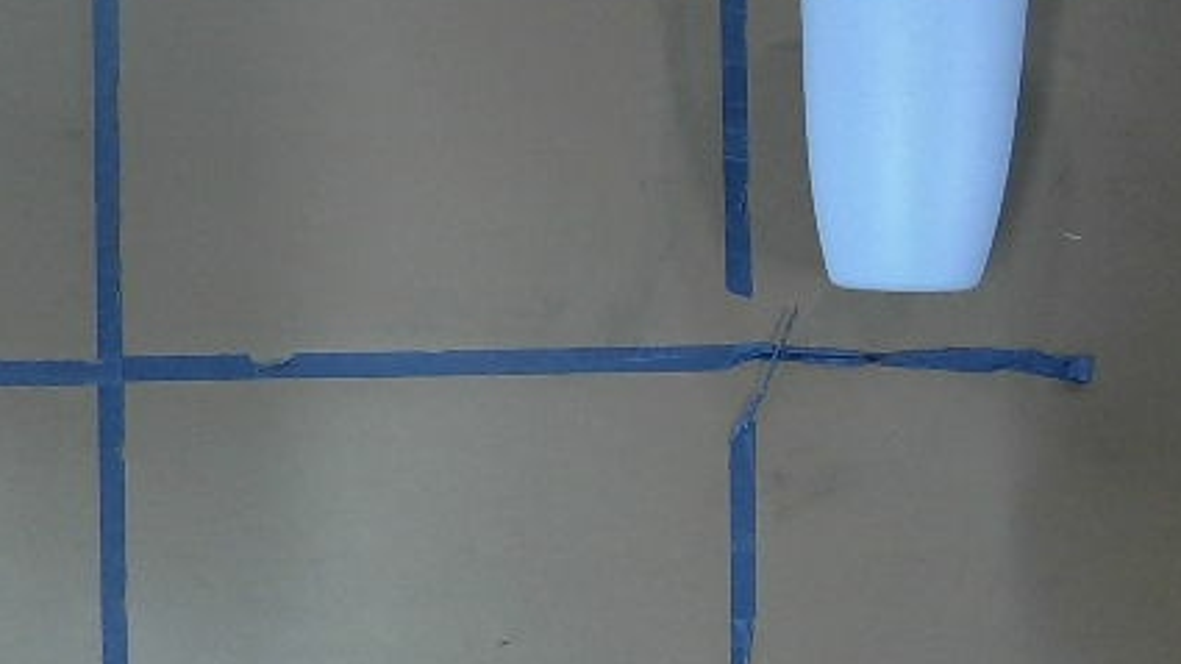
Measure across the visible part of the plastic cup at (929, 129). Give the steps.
Physical size ≈ 7.0 cm
Edges: (807, 129), (1012, 129)
Size in the image = 1012 - 807 = 205 px
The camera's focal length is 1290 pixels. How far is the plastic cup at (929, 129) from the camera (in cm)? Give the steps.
Distance = focal length · physical size / size in the image = 1290 · 7.0 / 205 = 44.0 cm
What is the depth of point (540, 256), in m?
0.501
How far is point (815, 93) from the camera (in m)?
0.455
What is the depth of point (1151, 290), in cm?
50.1
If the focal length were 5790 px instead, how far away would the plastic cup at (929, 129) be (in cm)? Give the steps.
Distance = focal length · physical size / size in the image = 5790 · 7.0 / 205 = 197.7 cm
